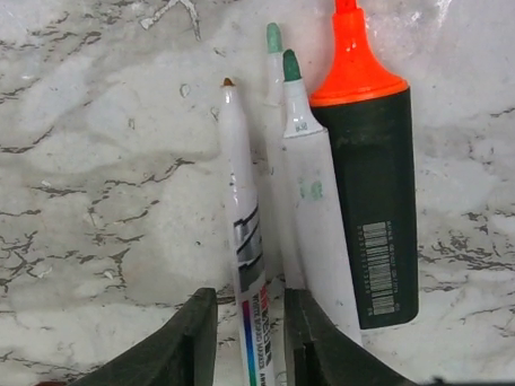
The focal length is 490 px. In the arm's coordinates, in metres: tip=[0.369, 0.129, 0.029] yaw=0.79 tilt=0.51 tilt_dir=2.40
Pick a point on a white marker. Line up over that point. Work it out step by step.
White marker: pixel (241, 190)
Spot straight below the gripper: (252, 294)
Offset right in the picture ≈ -0.003 m
Offset up in the picture ≈ 0.033 m
Picture right, in the arm's axes = (cos(yaw), sin(yaw)) = (cos(0.79), sin(0.79)) = (0.704, 0.710)
Picture up, in the arm's axes = (-sin(yaw), cos(yaw)) = (-0.710, 0.704)
Move = offset right × picture right + offset up × picture up = -0.003 × (0.704, 0.710) + 0.033 × (-0.710, 0.704) = (-0.026, 0.021) m
Target = tip + move = (0.369, 0.129) + (-0.026, 0.021) = (0.343, 0.150) m
Length of the move = √((-0.026)² + 0.021²) = 0.033 m
Lined up to begin with (within 0.02 m)? 0.033 ≥ 0.02, so no
